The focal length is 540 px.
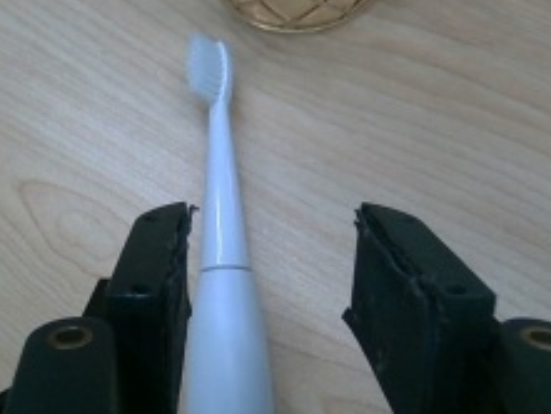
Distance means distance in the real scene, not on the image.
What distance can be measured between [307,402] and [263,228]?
5.6cm

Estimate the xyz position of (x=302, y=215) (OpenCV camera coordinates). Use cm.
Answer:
(0.9, 0.3, 18.0)

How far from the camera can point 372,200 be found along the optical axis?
0.18 metres

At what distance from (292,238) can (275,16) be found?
3.15 inches

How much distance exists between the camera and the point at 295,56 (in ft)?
0.66

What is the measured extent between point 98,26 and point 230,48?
54 millimetres

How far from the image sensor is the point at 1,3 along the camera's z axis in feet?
0.69

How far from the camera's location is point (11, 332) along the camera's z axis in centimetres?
17.0

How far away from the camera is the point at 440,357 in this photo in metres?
0.07

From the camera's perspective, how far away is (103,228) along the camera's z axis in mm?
181

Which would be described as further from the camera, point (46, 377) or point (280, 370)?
point (280, 370)

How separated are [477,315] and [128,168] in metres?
0.14

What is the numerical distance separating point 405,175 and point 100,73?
0.383ft

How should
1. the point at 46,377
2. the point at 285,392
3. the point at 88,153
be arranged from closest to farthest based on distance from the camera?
the point at 46,377, the point at 285,392, the point at 88,153

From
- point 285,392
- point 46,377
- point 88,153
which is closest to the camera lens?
point 46,377

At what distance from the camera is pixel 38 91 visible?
198 millimetres

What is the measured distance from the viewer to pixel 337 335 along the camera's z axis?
0.17 metres

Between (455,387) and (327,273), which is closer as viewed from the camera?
(455,387)

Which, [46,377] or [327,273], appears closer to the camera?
[46,377]

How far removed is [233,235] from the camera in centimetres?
17.3

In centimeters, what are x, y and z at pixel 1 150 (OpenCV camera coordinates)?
(-10.1, -2.1, 19.1)

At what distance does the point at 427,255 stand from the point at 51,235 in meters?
0.14

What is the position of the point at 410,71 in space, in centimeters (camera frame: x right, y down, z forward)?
(4.7, -4.8, 19.7)
